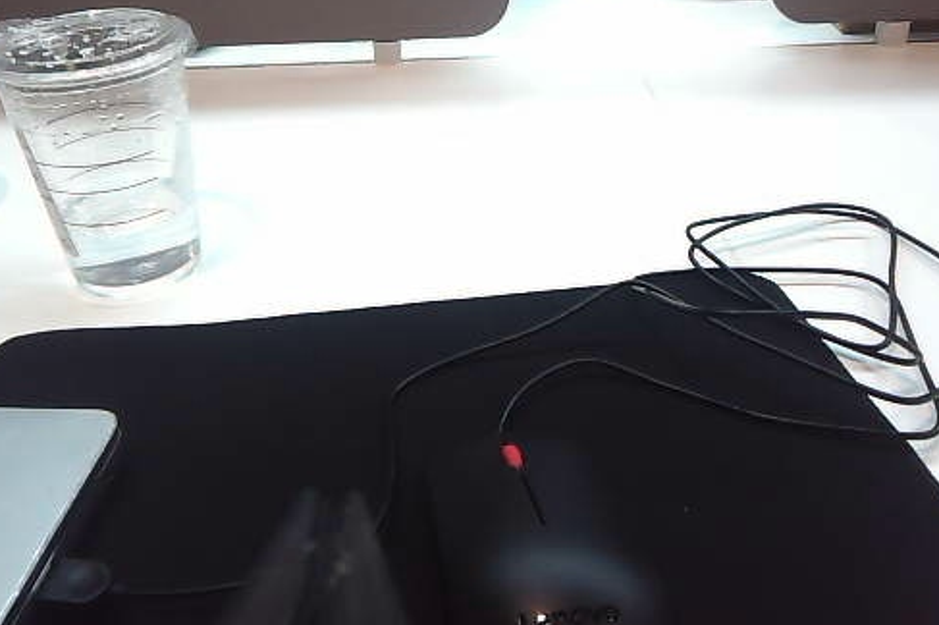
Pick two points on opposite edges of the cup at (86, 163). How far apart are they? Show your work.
Real span ~ 13.6 cm
Edges: (83, 13), (89, 290)
Span in the image = sqrt((89 - 83)**2 + (290 - 13)**2) = 277 px
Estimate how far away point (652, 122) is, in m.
0.596
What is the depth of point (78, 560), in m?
0.274
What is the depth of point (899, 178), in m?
0.507
